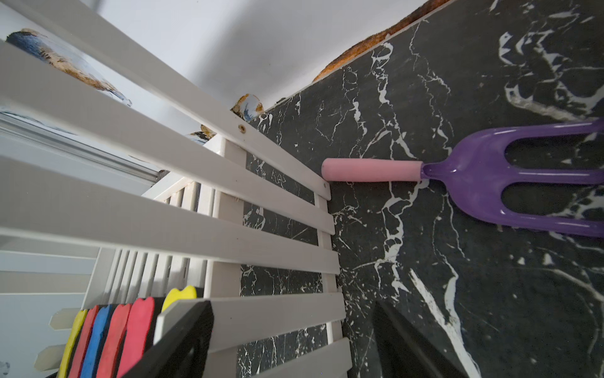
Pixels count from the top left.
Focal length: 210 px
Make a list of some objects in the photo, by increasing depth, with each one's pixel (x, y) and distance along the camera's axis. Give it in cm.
- colorful foam-handled tool: [142, 315], 15.7 cm
- colorful foam-handled tool: [476, 174], 16.5 cm
- colorful foam-handled tool: [123, 309], 17.7 cm
- colorful foam-handled tool: [96, 343], 18.4 cm

